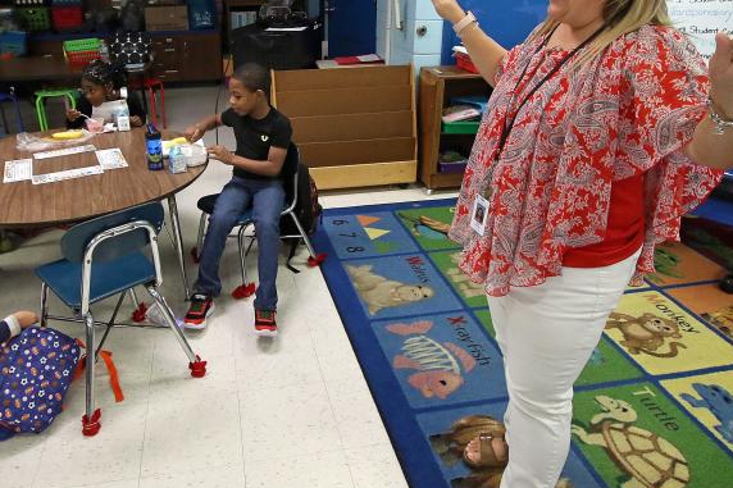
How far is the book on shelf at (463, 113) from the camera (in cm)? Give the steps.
Opposite edges: (441, 117), (480, 110)
Physical size ~ 25.0 cm
Size in the image = sqrt((480 - 441)**2 + (117 - 110)**2) = 40 px
Focal length ~ 600 px
Depth = focal length * physical size / size in the image = 600 * 25.0 / 40 = 375.0 cm
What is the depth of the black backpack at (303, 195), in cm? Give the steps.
Opposite edges: (304, 163), (287, 236)
Physical size ~ 37.3 cm
Size in the image = sqrt((304 - 287)**2 + (236 - 163)**2) = 75 px
Depth = focal length * physical size / size in the image = 600 * 37.3 / 75 = 298.4 cm
